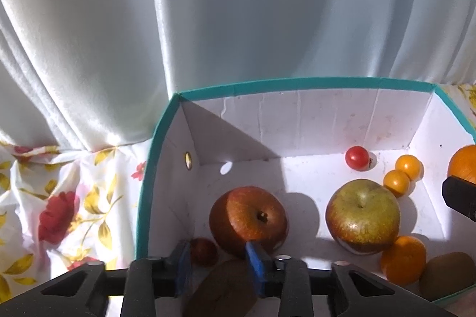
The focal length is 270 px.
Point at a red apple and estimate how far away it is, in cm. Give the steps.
Pixel: (248, 219)
Opposite edges: (209, 227), (286, 215)
Size in the image = √((286 - 209)² + (227 - 215)²) = 78 px
Physical size ≈ 6.6 cm
Distance = focal length × physical size / size in the image = 270 × 6.6 / 78 = 22.8 cm
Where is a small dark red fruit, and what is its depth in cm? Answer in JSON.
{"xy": [203, 251], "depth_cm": 23.6}
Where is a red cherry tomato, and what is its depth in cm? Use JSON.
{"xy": [357, 158], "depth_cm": 27.1}
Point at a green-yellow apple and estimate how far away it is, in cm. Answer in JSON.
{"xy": [363, 215], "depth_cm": 19.3}
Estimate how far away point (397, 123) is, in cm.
25.8
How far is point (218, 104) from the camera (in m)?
0.252
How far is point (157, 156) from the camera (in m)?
0.207
